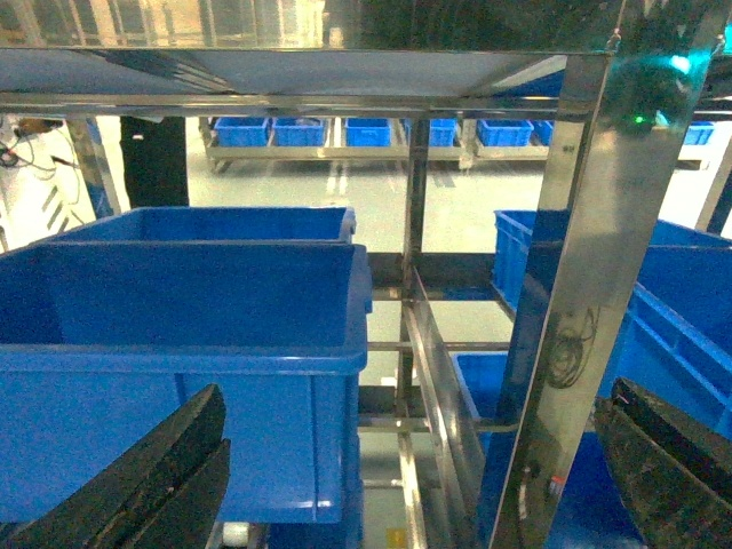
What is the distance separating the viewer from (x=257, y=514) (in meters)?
0.399

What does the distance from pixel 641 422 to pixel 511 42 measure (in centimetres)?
13.8

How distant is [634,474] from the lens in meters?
0.091

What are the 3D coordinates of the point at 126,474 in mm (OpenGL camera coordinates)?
(-39, -29, -72)

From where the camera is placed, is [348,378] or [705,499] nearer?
[705,499]

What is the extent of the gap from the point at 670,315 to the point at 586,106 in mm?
309

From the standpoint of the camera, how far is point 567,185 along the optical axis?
0.196 metres

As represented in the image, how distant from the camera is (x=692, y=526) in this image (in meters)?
0.078

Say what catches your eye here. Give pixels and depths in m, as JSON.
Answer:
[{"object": "shelf", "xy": [572, 286], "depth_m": 0.211}]

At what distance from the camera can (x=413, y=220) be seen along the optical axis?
978 millimetres

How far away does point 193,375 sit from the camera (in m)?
0.335

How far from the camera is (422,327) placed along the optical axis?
794 mm

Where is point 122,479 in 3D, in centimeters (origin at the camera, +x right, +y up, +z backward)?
(-3.9, -3.0, -7.1)

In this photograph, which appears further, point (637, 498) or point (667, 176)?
point (667, 176)

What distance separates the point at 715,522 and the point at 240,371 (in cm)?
28.9

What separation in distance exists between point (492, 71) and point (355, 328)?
21.2 cm

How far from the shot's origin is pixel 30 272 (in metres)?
0.619

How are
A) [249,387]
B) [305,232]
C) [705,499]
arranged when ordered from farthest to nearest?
[305,232] → [249,387] → [705,499]
